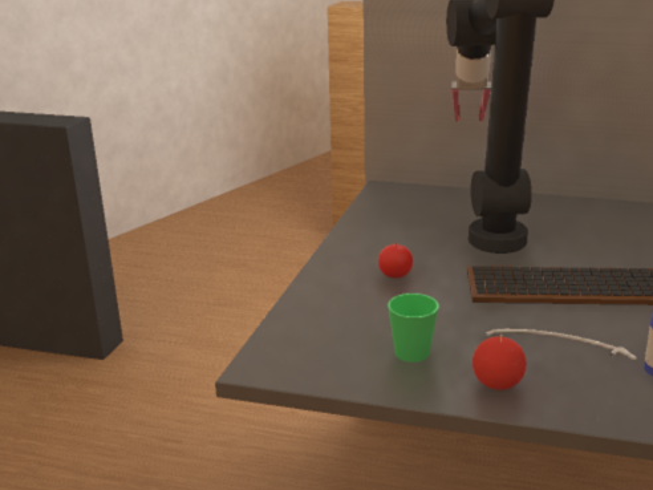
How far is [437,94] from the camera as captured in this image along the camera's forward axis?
1.912 m

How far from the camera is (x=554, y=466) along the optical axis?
2102 millimetres

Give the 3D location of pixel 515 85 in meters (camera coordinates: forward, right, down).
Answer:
(1.475, 0.361, -0.304)

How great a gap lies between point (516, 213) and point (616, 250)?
0.227 metres

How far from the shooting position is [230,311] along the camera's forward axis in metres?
2.964

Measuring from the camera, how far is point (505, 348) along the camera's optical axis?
114.4 centimetres

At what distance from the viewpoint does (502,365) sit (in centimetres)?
113.3

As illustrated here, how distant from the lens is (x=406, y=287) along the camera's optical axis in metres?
1.491

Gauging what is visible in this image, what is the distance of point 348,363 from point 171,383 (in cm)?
141.0

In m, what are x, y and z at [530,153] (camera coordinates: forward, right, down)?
(1.900, 0.501, -0.225)

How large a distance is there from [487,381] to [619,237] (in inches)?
27.48

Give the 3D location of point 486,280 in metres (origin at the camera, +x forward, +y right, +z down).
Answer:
(1.468, 0.302, 0.068)

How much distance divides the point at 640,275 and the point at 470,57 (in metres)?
0.569

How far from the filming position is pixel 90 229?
99.53 inches

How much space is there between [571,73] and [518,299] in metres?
0.667

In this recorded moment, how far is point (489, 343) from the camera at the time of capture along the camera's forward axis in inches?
45.67

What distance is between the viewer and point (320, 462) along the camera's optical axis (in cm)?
216.1
